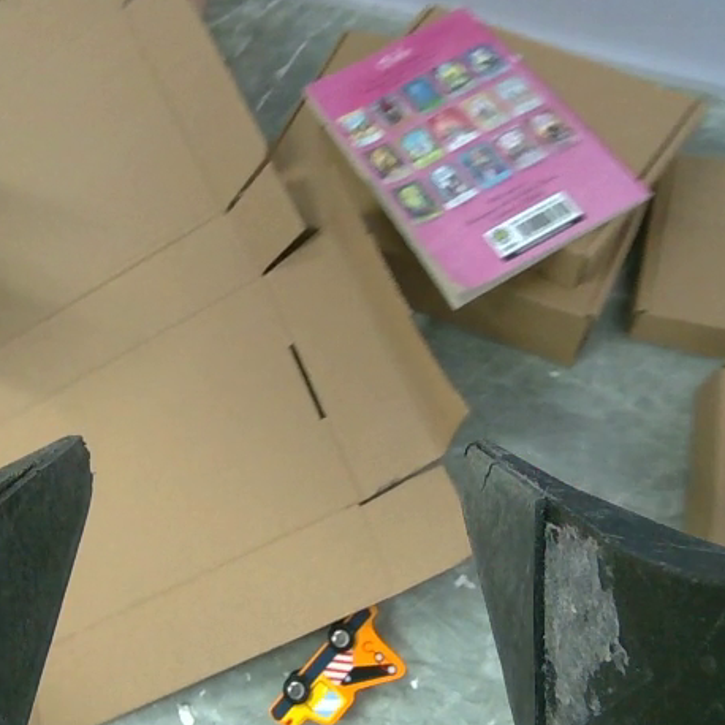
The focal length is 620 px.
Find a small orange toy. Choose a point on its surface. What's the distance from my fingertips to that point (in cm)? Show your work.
Where the fingertips would meet: pixel (285, 444), depth ≈ 14.9 cm
Small orange toy: pixel (355, 662), depth ≈ 36.7 cm
Forward = object depth - fingertip depth = 36.7 - 14.9 = 21.8 cm
Right of the fingertips ≈ 3.7 cm
Down from the fingertips ≈ 15.4 cm
Distance = √(forward² + right² + down²) = √(21.8² + 3.7² + 15.4²) = 26.9 cm
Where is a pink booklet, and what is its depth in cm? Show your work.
Position in the image: (488, 173)
Edge pixels: (384, 208), (551, 91)
Span in pixels = √((551 - 384)² + (208 - 91)²) = 204 px
Real span ≈ 13.3 cm
Distance = focal length × real span / span in pixels = 620 × 13.3 / 204 = 40.4 cm
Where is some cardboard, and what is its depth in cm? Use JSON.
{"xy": [717, 263], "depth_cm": 39.8}
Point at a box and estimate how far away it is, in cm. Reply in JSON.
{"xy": [84, 258], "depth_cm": 49.6}
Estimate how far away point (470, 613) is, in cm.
38.2
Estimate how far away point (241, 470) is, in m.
0.42
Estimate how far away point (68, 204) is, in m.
0.50
